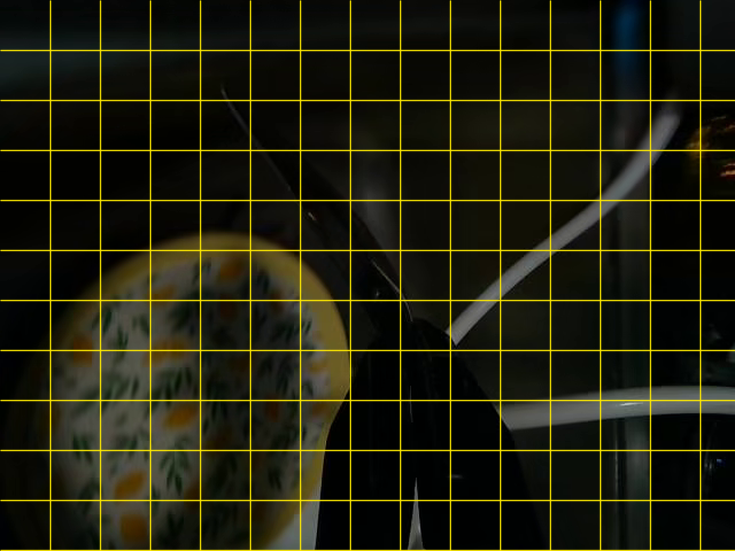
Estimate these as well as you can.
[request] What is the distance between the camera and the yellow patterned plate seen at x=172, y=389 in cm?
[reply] ~25.0 centimetres
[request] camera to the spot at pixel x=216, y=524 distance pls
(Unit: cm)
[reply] ~26.7 centimetres
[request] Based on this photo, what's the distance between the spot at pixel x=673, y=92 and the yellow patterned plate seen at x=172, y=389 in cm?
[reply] ~31.4 centimetres
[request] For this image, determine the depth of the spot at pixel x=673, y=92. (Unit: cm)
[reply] ~24.8 centimetres
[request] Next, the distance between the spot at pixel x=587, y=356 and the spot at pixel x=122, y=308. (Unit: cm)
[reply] ~30.1 centimetres
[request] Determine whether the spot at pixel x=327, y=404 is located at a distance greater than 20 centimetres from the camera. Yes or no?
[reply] Yes
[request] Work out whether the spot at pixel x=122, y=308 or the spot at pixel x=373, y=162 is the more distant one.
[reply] The spot at pixel x=373, y=162
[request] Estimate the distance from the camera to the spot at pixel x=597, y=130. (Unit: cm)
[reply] ~27.5 centimetres
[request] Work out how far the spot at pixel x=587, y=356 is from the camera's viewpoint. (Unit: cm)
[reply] ~33.1 centimetres
